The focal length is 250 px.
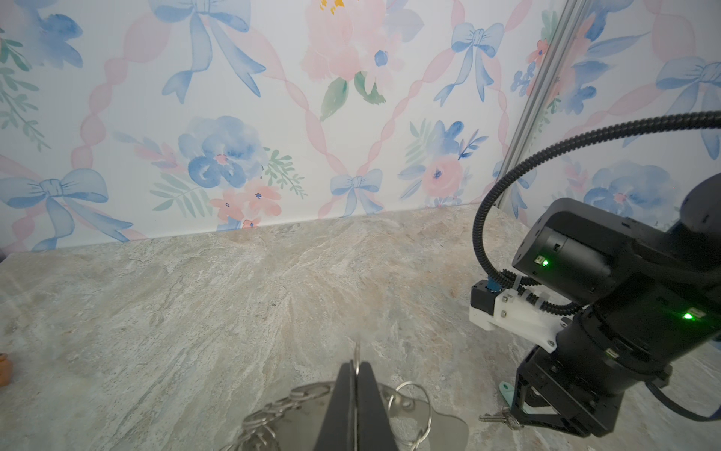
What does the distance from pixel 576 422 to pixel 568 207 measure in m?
0.181

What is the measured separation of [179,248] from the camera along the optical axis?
487mm

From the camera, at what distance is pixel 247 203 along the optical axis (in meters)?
0.579

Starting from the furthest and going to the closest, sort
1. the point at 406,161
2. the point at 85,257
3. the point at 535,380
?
the point at 406,161 > the point at 85,257 > the point at 535,380

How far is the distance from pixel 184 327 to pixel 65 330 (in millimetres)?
146

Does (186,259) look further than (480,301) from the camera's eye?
Yes

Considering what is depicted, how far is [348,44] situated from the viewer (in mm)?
493

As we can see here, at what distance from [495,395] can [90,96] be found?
721mm

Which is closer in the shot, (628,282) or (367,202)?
(628,282)

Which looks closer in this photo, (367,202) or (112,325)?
(112,325)

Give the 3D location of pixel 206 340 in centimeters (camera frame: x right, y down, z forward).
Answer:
(-20.2, 14.1, 34.1)

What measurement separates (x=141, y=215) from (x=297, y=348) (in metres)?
0.425

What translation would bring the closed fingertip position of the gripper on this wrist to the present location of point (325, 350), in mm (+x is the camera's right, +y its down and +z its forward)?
(-42, 105, 251)

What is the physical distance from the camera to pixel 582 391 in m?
0.216

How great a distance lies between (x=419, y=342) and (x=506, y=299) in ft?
0.471

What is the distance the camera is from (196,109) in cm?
46.1

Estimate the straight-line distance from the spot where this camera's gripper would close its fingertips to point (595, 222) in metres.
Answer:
0.204

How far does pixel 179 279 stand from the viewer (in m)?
0.424

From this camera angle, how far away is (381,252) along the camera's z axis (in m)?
0.535

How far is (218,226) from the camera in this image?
0.578 metres

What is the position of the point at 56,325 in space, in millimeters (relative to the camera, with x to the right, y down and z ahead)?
(-403, 121, 339)

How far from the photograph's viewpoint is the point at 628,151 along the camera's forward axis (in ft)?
1.761

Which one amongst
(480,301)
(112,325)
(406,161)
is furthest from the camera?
(406,161)

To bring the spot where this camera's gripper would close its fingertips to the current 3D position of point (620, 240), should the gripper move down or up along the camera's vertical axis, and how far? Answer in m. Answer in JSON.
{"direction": "up", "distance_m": 0.043}

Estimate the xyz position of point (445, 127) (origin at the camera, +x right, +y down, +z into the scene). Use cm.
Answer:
(23.2, -24.7, 65.3)

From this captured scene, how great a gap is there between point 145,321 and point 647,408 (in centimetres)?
67.7

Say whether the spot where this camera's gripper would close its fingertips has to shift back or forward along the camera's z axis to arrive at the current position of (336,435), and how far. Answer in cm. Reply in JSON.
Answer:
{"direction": "back", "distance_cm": 3.3}
